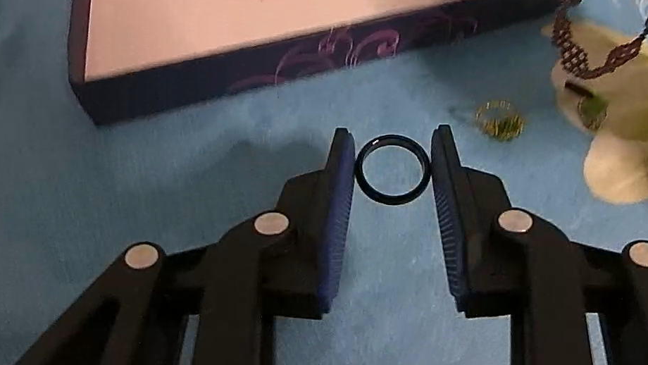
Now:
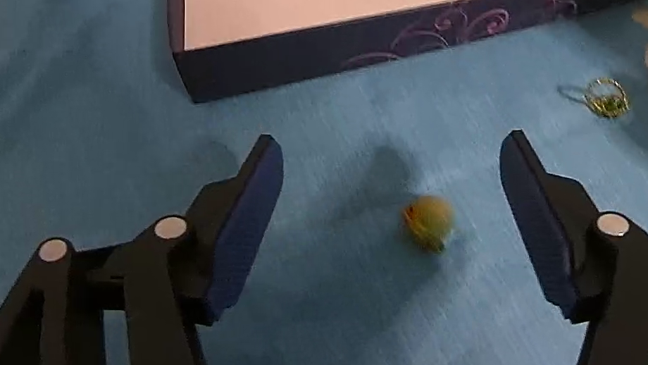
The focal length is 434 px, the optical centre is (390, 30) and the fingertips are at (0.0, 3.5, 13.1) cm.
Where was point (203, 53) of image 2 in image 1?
[99, 82]
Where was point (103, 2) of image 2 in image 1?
[23, 23]
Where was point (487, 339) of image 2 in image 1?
[362, 360]
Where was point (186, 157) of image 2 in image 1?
[87, 179]
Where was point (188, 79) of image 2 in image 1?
[88, 105]
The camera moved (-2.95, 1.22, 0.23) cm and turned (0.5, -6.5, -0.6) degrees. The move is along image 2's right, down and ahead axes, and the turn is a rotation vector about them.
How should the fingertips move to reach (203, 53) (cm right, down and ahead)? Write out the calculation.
Match in image 1: (99, 82)
Lens distortion: too large to triangulate
Estimated depth ≈ 15.3 cm
Right of the camera ≈ -7.1 cm
Down from the camera ≈ 0.9 cm
From the fingertips = (right, down, depth) − fingertips = (-7.1, 0.9, 15.3) − (0.0, 3.5, 13.1) = (-7.1, -2.6, 2.2) cm
Is that point where the fingertips would close? no
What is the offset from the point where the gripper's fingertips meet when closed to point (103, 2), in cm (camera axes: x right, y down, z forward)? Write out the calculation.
Match in image 1: (23, 23)
Lens distortion: too large to triangulate
Estimated depth ≈ 20.4 cm
Right of the camera ≈ -16.0 cm
Down from the camera ≈ -1.5 cm
From the fingertips = (right, down, depth) − fingertips = (-16.0, -1.5, 20.4) − (0.0, 3.5, 13.1) = (-16.0, -5.0, 7.3) cm
Is that point where the fingertips would close? no
